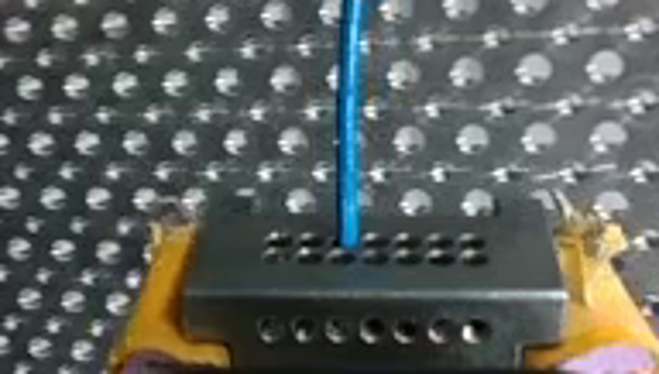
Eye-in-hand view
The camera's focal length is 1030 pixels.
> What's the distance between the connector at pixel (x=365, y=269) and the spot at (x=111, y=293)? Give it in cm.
27.7 cm
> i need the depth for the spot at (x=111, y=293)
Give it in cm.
37.8 cm
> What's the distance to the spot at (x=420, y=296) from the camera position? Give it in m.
0.110 m
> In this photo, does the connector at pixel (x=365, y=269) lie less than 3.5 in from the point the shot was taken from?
nope
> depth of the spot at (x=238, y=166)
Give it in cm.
34.1 cm
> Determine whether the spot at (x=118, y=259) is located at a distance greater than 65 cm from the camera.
nope
